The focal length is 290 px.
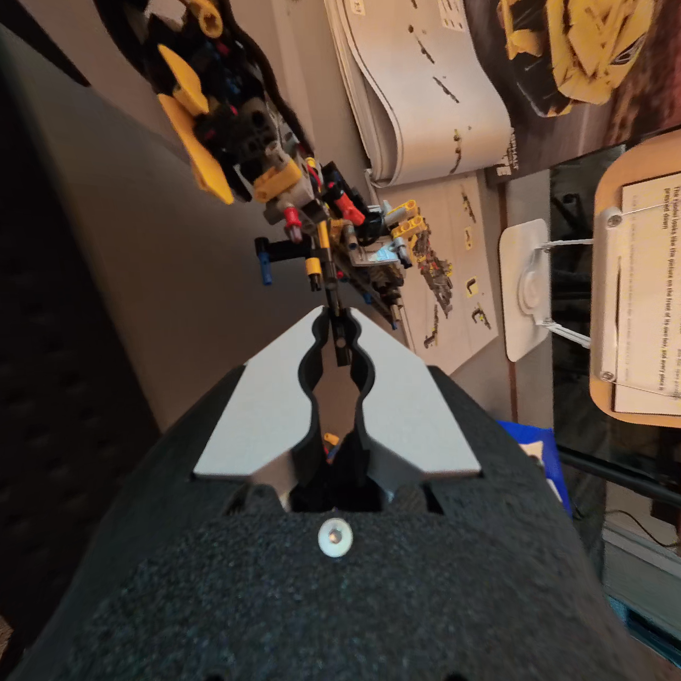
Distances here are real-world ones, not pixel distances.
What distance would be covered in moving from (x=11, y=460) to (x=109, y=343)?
7.4 cm

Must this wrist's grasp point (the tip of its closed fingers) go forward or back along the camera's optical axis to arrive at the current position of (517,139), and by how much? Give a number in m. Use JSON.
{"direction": "forward", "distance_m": 0.205}

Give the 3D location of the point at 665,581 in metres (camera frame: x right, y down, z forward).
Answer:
(3.823, 2.836, 3.357)

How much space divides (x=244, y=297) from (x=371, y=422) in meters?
0.189

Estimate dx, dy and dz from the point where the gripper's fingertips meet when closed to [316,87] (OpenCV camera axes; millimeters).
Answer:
(-20, -207, 98)

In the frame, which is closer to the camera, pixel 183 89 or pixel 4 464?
pixel 183 89

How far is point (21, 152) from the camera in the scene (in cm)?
14.9

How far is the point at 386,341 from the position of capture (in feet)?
0.353

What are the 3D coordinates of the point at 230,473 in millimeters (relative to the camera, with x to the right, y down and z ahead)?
(-25, 30, 64)

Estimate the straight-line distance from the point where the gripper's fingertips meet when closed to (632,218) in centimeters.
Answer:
38.9

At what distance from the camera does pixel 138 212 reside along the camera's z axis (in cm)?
18.9

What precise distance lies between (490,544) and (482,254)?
0.439 meters

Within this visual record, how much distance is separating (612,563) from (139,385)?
590.7cm

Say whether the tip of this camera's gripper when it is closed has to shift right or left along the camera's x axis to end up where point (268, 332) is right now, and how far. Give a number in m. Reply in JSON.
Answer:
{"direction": "left", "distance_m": 0.062}

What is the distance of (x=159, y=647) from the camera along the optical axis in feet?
0.127

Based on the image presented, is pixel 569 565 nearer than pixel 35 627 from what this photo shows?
Yes

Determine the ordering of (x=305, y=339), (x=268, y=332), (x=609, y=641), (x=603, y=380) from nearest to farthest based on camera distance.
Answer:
(x=609, y=641) → (x=305, y=339) → (x=268, y=332) → (x=603, y=380)

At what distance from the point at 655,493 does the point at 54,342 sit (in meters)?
0.878

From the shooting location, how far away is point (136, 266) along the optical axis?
191 mm

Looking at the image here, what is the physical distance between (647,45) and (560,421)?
2908 mm

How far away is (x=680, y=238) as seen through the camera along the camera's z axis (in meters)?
0.308

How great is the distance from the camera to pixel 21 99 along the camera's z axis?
155 mm

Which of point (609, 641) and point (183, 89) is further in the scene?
point (183, 89)

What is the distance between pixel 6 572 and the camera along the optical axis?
15.6 centimetres

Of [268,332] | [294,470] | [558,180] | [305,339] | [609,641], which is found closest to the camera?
[609,641]

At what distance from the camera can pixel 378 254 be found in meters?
0.192

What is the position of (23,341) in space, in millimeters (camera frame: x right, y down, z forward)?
(-168, 1, 151)
